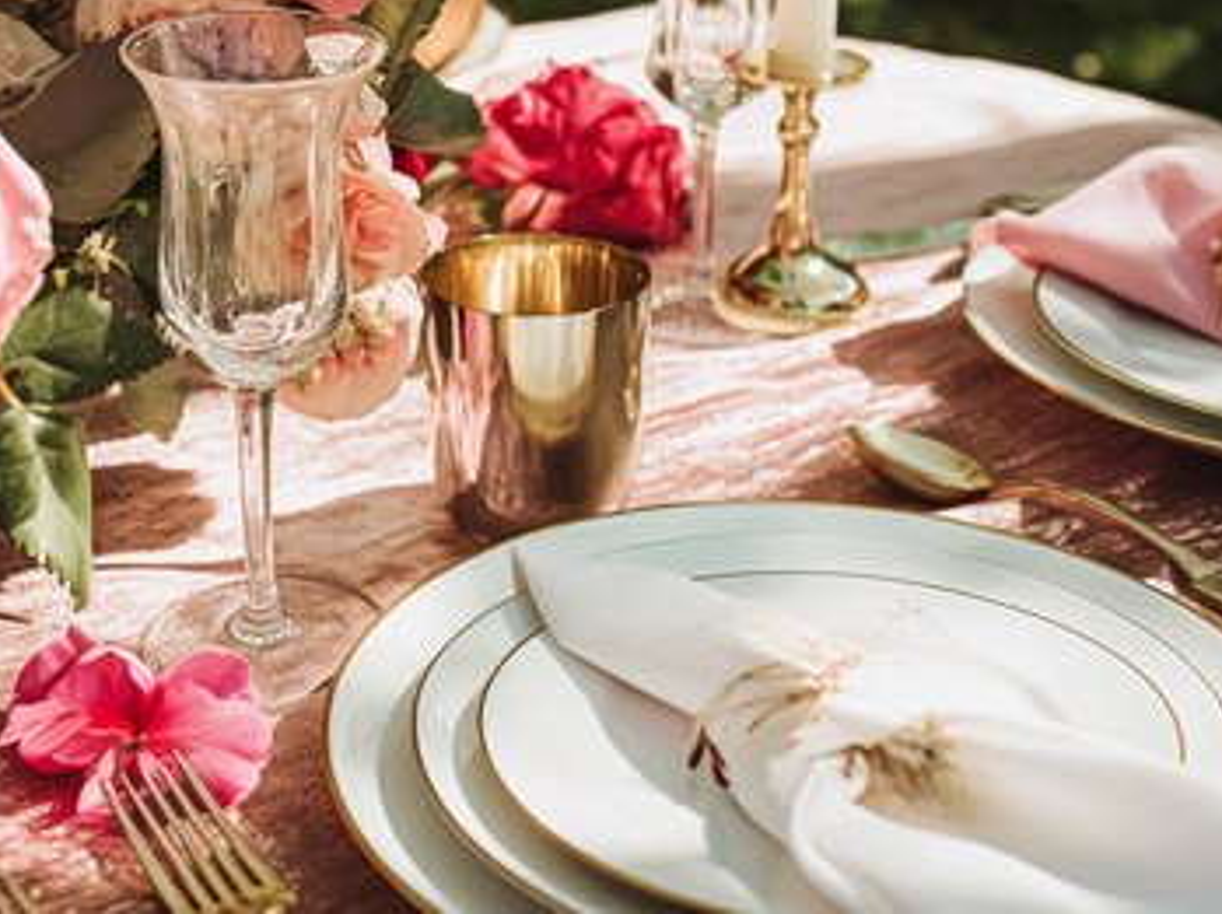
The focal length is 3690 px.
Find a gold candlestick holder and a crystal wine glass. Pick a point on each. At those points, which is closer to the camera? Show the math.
Gold candlestick holder: at (793, 243), depth ~ 128.7 cm
Crystal wine glass: at (253, 285), depth ~ 100.7 cm
Depths: 100.7 < 128.7
Closer to the camera: crystal wine glass
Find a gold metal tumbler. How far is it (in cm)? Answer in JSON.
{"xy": [533, 376], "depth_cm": 108.5}
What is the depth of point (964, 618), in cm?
102.0
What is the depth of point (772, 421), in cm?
118.5
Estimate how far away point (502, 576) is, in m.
1.04
